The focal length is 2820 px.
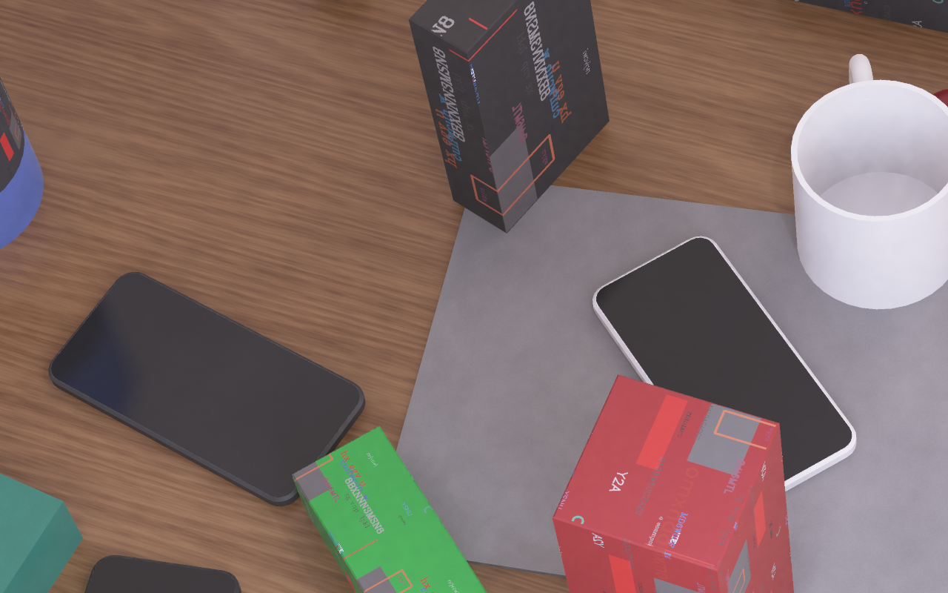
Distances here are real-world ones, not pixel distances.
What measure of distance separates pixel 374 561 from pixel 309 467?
6.3 centimetres

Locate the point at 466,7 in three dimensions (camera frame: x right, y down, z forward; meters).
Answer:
(-0.004, -0.141, 1.375)

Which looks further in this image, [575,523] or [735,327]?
[735,327]

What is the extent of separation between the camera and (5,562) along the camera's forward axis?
4.540 feet

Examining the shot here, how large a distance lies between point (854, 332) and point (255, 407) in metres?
0.308

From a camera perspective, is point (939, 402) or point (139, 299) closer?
point (939, 402)

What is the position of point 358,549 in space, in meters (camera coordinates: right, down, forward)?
(-0.055, 0.122, 1.360)

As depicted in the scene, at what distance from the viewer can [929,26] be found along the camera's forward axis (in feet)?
5.012

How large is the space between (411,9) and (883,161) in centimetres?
28.9

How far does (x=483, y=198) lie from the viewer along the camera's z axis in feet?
4.850

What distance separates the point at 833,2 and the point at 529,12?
0.227 meters

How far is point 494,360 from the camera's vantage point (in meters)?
1.452

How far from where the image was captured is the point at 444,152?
1.468 meters

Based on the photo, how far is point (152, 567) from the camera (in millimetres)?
1407

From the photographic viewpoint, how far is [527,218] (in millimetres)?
1496

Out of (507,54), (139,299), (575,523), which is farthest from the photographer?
(139,299)

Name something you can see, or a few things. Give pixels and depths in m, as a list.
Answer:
- box (509, 95): 1.417 m
- phone (207, 387): 1.460 m

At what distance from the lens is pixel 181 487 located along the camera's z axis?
1439 mm
